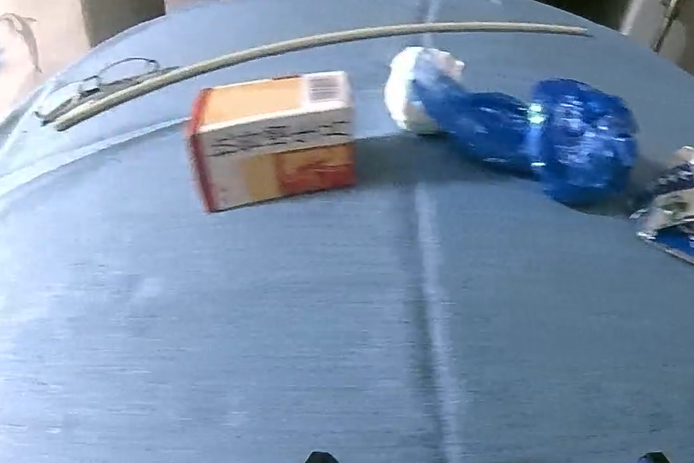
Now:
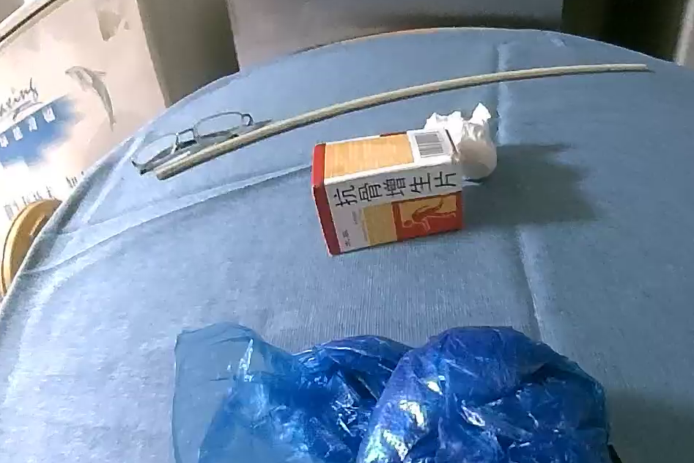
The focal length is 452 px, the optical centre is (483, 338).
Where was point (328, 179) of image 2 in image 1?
[207, 126]
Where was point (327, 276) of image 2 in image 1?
[200, 237]
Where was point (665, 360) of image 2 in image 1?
[574, 346]
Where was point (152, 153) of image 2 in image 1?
[56, 103]
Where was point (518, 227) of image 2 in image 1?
[417, 186]
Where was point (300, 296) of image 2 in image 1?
[169, 260]
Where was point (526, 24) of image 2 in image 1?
out of view
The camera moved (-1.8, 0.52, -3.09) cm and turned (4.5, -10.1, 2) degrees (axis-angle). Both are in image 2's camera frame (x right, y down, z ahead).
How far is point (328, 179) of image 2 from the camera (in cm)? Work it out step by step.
In image 1: (207, 126)
Lens distortion: too large to triangulate
Depth ≈ 22.6 cm
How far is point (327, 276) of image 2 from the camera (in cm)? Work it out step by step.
In image 1: (200, 237)
Lens distortion: too large to triangulate
Depth ≈ 24.5 cm
